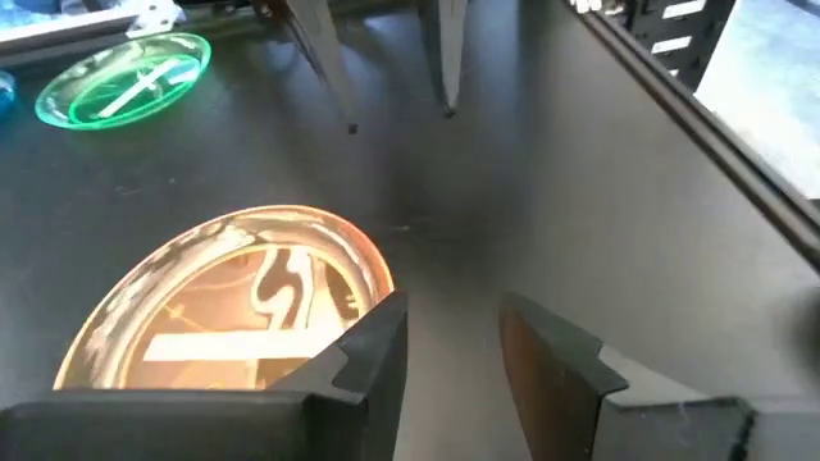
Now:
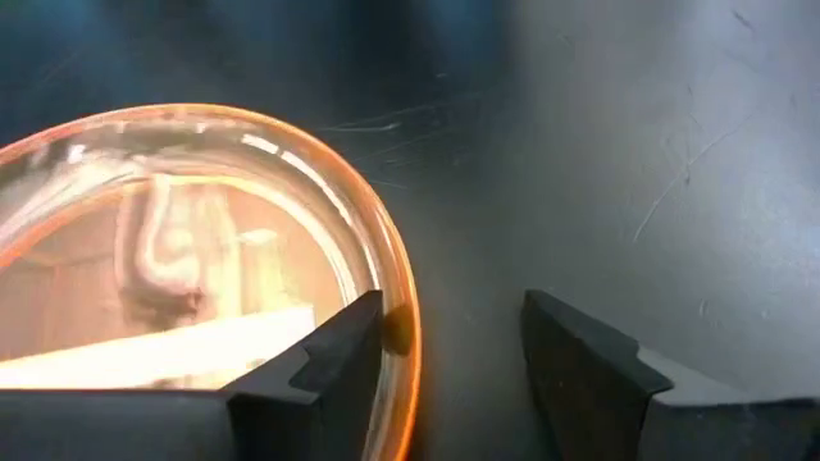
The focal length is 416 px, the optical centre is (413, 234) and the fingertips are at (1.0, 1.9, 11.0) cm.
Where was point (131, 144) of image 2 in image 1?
[249, 226]
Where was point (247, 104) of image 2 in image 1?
[315, 205]
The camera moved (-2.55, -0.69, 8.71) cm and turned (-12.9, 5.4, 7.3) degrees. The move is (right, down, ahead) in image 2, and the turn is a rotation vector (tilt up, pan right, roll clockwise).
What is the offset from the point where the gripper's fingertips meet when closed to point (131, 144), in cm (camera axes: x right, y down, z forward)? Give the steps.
Match in image 1: (249, 226)
Lens distortion: small
Corrected for the turn = (249, 226) rotated by (12.9, -5.4, -7.3) degrees = (191, 153)
Disparity in x = 191 - 131 = 60 px
Pixels from centre = 191 - 413 = -222 px
Depth = (focal length * move right - pixels from centre * move ahead) / disparity = (416 * (-2.55) - (-222) * 8.71) / 60 = (-1060.8 - (-1933.62)) / 60 = 872.82 / 60 = 14.5 cm
Right of the camera ~ -10.0 cm
Down from the camera ~ -3.2 cm
Offset = (right, down, depth) - fingertips = (-10.0, -3.2, 14.5) - (1.0, 1.9, 11.0) = (-11.0, -5.1, 3.5) cm
If I closed now, would that point be between the fingertips? no
